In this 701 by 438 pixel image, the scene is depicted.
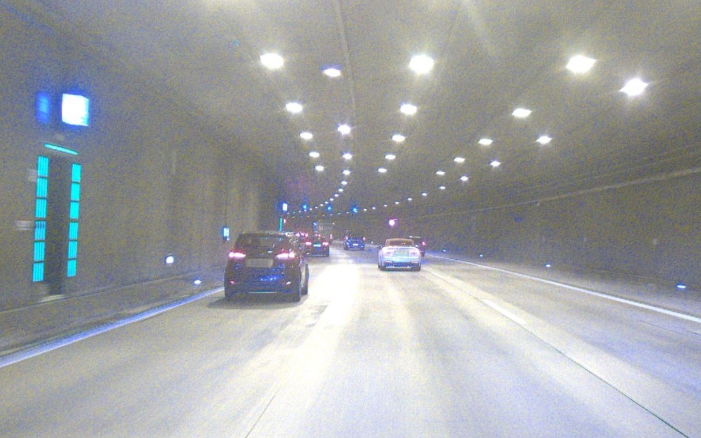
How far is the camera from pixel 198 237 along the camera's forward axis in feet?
105

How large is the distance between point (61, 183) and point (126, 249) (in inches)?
177

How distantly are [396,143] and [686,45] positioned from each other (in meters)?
21.9

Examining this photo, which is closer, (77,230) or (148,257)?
(77,230)

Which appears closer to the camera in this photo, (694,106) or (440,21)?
(440,21)

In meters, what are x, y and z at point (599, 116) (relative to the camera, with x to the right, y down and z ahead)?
(7.21, -2.83, 26.51)

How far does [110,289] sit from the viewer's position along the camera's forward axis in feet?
70.2

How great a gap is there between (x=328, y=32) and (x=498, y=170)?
32.2 meters

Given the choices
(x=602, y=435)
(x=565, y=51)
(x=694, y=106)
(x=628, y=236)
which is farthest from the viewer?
(x=628, y=236)

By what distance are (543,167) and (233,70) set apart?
26034 millimetres

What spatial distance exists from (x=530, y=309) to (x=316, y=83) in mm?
8006

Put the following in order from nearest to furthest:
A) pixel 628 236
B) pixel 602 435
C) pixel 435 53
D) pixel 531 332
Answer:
pixel 602 435
pixel 531 332
pixel 435 53
pixel 628 236

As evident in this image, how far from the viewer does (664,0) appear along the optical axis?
13823 mm

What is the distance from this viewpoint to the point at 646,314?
18608 millimetres

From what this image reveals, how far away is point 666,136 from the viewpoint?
2963 centimetres

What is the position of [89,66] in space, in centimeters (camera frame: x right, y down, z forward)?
(-523, -292, 1925)

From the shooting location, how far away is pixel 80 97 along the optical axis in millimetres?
18811

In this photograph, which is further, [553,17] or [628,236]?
[628,236]

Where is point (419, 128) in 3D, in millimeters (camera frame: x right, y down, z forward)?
(2388, -2971, 31873)

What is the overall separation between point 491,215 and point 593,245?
28344 millimetres

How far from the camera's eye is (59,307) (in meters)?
17.6

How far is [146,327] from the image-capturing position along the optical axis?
15815 mm

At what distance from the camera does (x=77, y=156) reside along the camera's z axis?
1884 cm
